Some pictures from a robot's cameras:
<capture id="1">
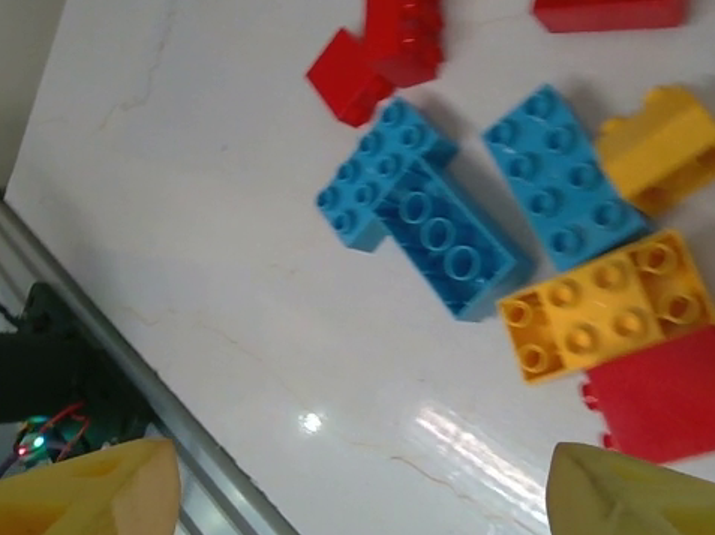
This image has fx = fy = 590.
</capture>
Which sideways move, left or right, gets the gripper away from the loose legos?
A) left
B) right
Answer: A
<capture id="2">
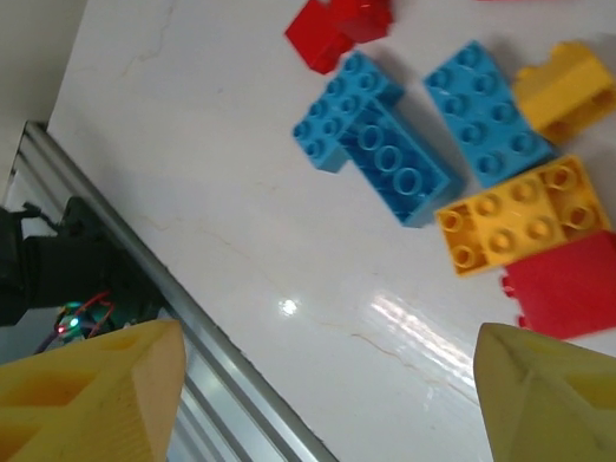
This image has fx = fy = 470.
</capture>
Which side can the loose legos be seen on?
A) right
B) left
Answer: A
